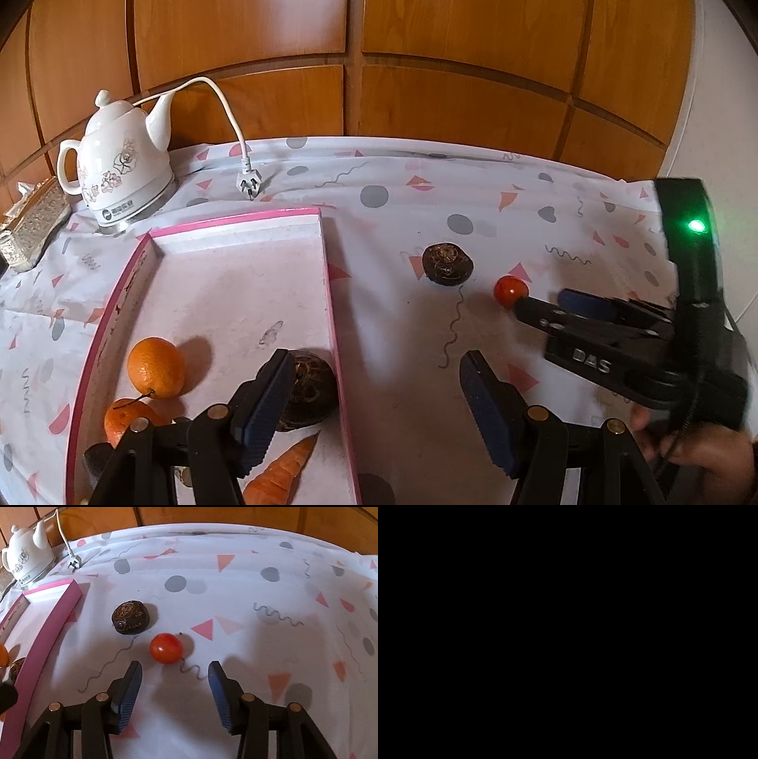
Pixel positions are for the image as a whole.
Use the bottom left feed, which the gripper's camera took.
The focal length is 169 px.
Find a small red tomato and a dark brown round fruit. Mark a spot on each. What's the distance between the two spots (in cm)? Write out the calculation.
Small red tomato: at (166, 649), depth ~ 14.4 cm
Dark brown round fruit: at (130, 617), depth ~ 17.3 cm
Difference in the image plane ~ 4.8 cm
Depth difference = 17.3 - 14.4 = 2.9 cm
Total distance = sqrt(difference in the image plane**2 + depth difference**2) = sqrt(4.8**2 + 2.9**2) = 5.6 cm
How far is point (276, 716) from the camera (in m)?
0.06
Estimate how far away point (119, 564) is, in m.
0.26
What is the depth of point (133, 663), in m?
0.11
